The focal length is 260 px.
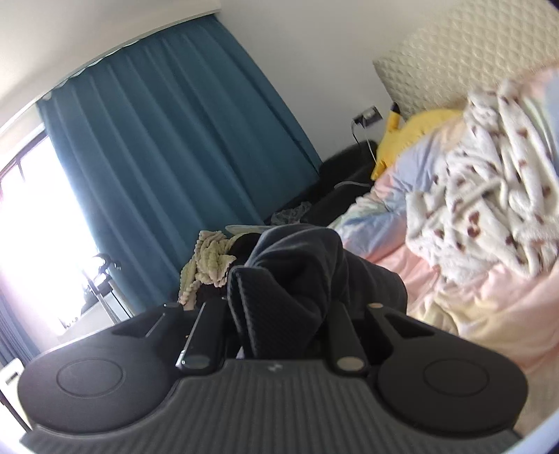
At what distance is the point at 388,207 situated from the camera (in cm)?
66.4

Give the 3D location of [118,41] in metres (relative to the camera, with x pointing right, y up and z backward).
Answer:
(-1.171, 1.389, -1.301)

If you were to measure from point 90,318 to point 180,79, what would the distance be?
1.822 meters

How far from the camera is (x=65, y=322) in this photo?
4.446 ft

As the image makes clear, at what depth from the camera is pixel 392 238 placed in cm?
48.8

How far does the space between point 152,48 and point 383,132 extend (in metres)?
1.794

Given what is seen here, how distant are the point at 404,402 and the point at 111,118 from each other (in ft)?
6.409

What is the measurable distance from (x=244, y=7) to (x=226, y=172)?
130.3 cm

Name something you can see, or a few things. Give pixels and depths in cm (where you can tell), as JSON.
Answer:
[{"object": "quilted headboard", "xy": [464, 45]}, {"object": "bright window", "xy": [38, 217]}, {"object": "yellow plush toy", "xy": [412, 129], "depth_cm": 70.9}]

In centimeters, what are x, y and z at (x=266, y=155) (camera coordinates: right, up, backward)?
(-6.4, 51.7, -184.0)

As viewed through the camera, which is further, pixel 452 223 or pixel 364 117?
pixel 364 117

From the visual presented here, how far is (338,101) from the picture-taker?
57.60 inches

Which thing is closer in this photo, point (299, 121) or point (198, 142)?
point (198, 142)

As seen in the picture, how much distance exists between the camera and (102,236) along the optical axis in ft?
4.559

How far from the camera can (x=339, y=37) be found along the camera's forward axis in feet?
3.656

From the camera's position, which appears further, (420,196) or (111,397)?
(420,196)

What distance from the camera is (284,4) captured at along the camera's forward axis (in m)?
1.170

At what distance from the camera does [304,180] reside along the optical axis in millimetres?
1957
